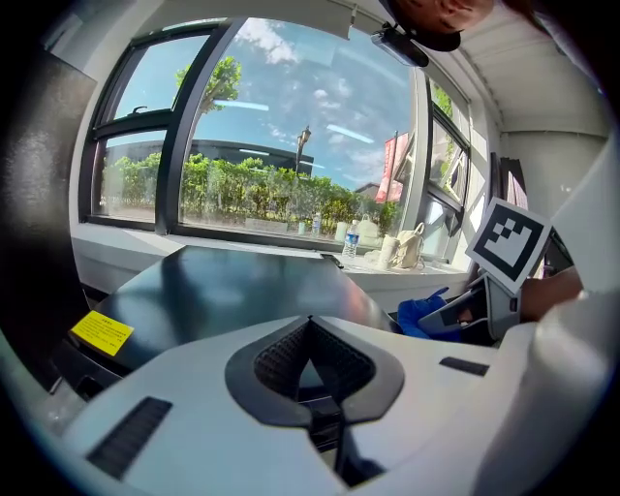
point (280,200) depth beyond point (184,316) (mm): 726
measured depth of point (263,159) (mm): 763
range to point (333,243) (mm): 942
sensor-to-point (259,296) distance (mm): 214
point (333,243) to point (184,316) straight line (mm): 871
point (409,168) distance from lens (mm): 1030
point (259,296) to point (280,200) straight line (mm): 746
